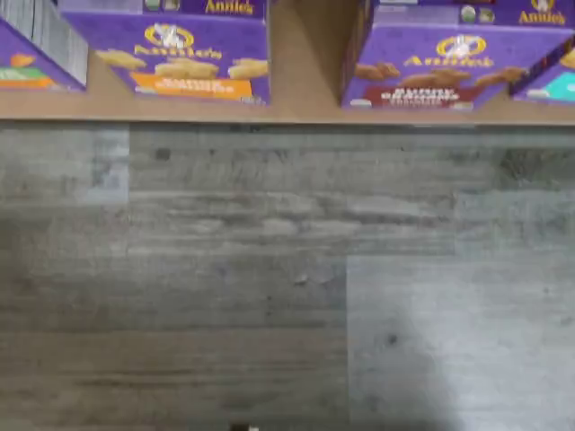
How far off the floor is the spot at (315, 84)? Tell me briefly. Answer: Its height is 0.068 m.
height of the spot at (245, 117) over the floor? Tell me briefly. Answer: Its height is 0.066 m.
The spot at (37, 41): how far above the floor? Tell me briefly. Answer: Its height is 0.188 m.
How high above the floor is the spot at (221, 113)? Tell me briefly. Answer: Its height is 0.067 m.
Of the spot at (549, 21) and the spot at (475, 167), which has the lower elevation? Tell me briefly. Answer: It's the spot at (475, 167).
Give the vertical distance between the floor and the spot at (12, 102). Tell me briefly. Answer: It's 0.074 m up.
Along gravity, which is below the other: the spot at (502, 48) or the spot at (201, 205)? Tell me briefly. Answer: It's the spot at (201, 205).
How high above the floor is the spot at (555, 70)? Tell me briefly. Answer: It's 0.151 m up.
